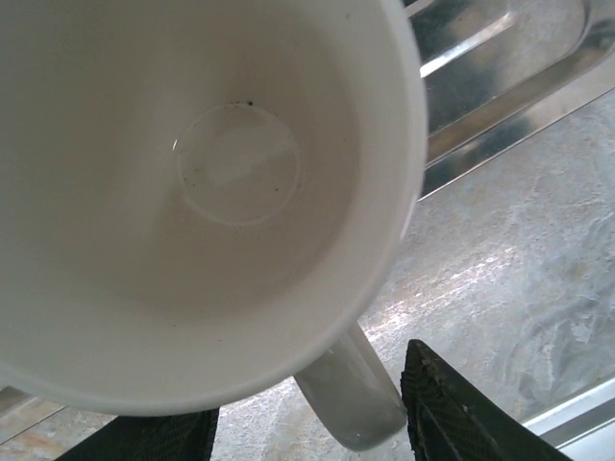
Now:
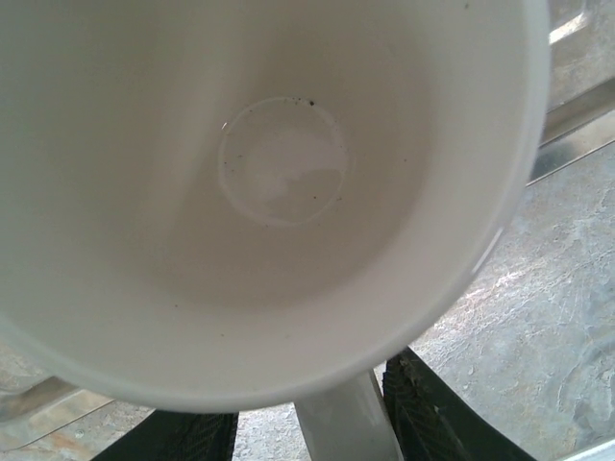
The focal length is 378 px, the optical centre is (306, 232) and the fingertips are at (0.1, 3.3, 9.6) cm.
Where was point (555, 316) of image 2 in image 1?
[498, 296]
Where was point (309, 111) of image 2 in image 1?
[249, 111]
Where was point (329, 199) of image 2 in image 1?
[290, 188]
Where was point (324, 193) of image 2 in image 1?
[284, 183]
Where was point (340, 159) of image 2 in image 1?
[290, 148]
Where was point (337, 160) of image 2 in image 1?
[288, 150]
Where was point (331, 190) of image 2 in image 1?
[289, 179]
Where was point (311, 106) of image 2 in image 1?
[250, 106]
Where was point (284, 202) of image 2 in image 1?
[250, 200]
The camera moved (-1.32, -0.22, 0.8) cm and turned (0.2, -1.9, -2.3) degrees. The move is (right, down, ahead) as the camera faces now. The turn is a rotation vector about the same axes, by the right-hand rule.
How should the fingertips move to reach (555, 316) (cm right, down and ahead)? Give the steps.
Match in image 1: (498, 296)
Lens distortion: small
With the camera's turn undone = (498, 296) rotated by (-0.2, 1.9, 2.3) degrees = (511, 307)
Disparity in x = 511 - 555 = -44 px
Pixels from centre = 511 - 306 = 205 px
Depth = (focal length × move right - pixels from centre × move ahead) / disparity = (378 × (-1.32) - 205 × 0.8) / (-44) = (-498.96 - 164) / (-44) = -662.96 / (-44) = 15.1 cm
Right of the camera ≈ 10.1 cm
Down from the camera ≈ 3.4 cm
From the fingertips = (right, down, depth) - fingertips = (10.1, 3.4, 15.1) - (0.1, 3.3, 9.6) = (10.0, 0.1, 5.5) cm
If I closed now, would that point be between the fingertips? no
